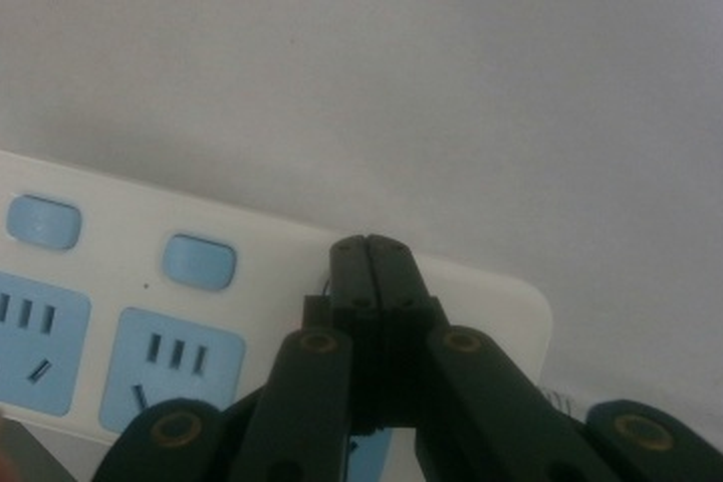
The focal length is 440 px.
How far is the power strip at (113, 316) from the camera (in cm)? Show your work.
Actual span ~ 6.8 cm
Opposite edges: (84, 436), (146, 186)
Apparent span = sqrt((146 - 84)**2 + (436 - 186)**2) = 258 px
Depth = focal length * actual span / apparent span = 440 * 6.8 / 258 = 11.6 cm
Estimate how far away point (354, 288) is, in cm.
8.0
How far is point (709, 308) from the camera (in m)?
0.136
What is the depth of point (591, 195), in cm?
13.6
